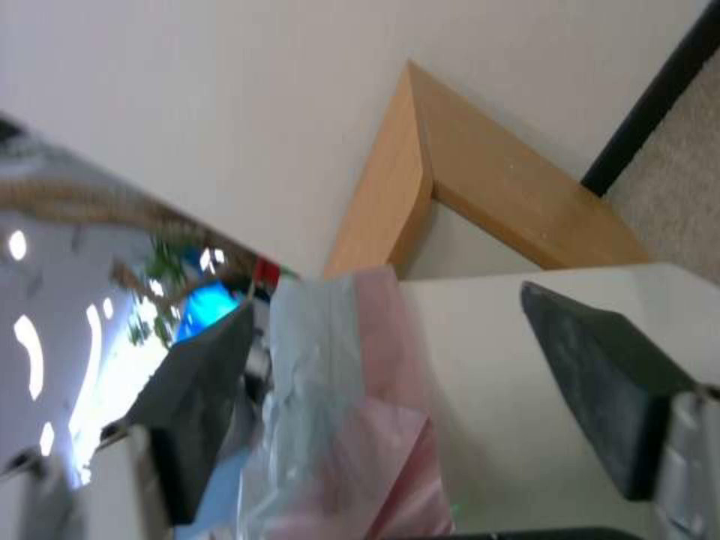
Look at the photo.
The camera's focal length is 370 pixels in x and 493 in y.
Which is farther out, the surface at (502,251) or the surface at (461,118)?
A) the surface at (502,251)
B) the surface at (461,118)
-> B) the surface at (461,118)
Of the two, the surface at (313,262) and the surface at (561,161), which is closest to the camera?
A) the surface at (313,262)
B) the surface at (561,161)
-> B) the surface at (561,161)
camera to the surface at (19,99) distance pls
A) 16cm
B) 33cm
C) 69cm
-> C) 69cm
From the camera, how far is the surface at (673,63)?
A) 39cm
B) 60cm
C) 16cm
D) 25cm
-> B) 60cm
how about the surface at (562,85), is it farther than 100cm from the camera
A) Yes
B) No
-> B) No
